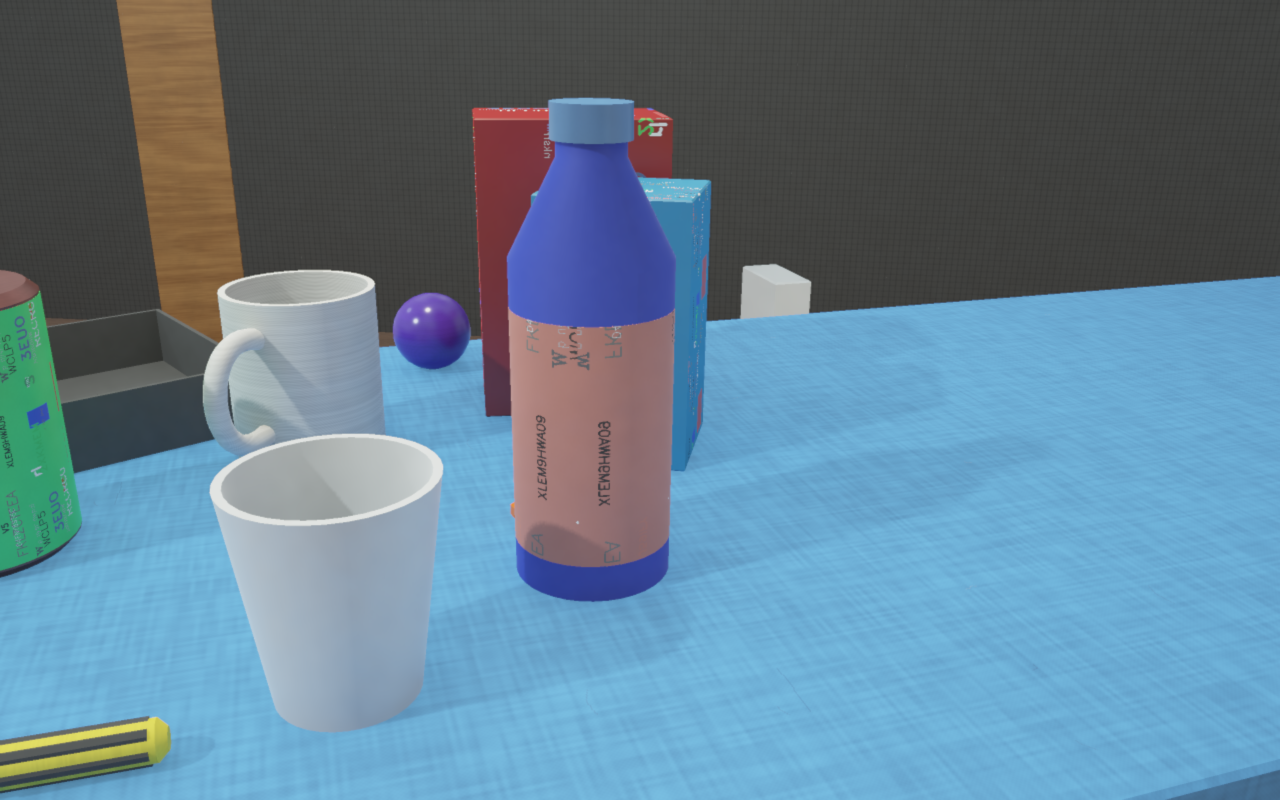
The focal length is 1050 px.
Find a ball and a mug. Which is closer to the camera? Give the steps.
Ball: at (431, 331), depth ≈ 63.7 cm
Mug: at (295, 360), depth ≈ 48.8 cm
Depths: 48.8 < 63.7
Closer: mug
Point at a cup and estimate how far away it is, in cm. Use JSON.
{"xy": [335, 574], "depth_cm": 30.0}
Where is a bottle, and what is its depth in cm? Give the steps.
Position in the image: (591, 366)
Endpoints: (591, 98), (591, 601)
Span in the image = 601 − 98 = 503 px
Physical span ≈ 18.4 cm
Distance from the camera = focal length × physical span / span in the image = 1050 × 18.4 / 503 = 38.4 cm
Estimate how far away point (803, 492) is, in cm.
49.8
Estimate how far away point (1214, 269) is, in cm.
370.0
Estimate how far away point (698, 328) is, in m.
0.529
